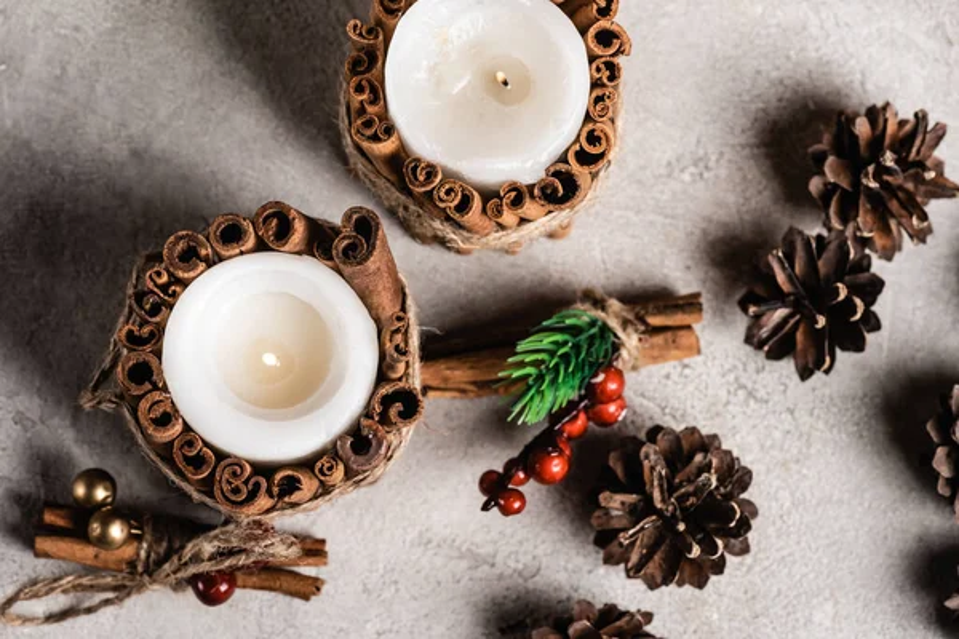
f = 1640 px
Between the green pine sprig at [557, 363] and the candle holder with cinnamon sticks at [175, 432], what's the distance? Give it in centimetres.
12.9 cm
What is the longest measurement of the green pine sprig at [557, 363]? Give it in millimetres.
45 mm
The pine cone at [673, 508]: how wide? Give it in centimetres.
5.4 cm
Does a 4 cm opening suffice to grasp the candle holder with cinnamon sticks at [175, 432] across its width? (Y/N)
N
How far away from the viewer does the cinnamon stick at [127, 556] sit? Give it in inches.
21.9 in
